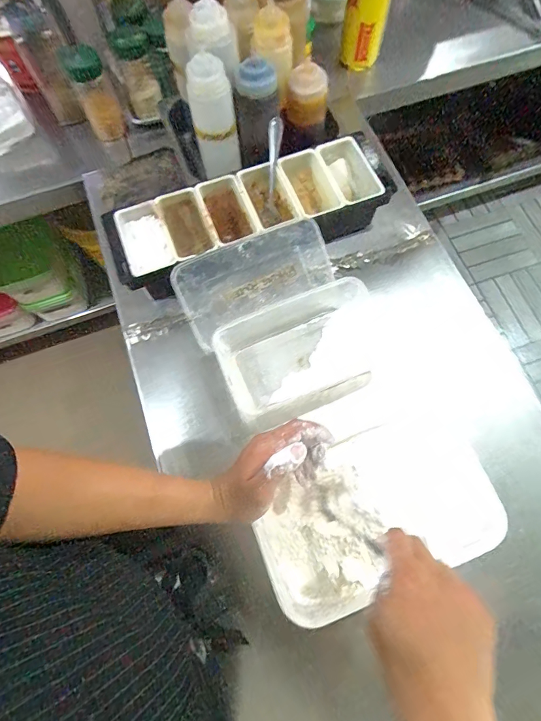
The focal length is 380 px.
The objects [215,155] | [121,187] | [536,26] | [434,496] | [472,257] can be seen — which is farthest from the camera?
[472,257]

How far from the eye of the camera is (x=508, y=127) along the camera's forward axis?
4.178 feet

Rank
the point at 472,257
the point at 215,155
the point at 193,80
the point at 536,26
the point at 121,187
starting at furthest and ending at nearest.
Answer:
the point at 472,257 → the point at 536,26 → the point at 121,187 → the point at 215,155 → the point at 193,80

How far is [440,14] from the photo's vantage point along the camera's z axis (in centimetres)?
92.9

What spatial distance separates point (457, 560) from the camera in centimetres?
43.9

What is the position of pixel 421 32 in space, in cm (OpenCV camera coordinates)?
(38.2, -83.2, 95.8)

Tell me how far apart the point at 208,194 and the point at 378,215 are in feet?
1.073

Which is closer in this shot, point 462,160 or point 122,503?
point 122,503

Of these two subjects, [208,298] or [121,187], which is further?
[121,187]

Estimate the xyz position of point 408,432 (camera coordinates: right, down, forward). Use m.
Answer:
(0.184, 0.096, 0.506)

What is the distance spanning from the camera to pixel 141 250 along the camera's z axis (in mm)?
636

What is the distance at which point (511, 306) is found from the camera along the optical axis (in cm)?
148.3

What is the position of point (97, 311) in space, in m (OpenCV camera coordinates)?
(-0.587, -0.165, 1.283)

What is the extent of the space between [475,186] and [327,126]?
3.425 feet

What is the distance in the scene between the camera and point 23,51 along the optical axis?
62.4 cm

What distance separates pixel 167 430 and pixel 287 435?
0.273 m

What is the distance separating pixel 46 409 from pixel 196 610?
119.6 centimetres

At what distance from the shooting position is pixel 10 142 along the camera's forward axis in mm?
734

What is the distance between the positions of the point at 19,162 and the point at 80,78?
0.786 feet

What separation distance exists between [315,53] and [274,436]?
39.28 inches

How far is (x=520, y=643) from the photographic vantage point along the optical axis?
1.712 feet

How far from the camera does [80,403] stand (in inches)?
55.89

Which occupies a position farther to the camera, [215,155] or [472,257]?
[472,257]
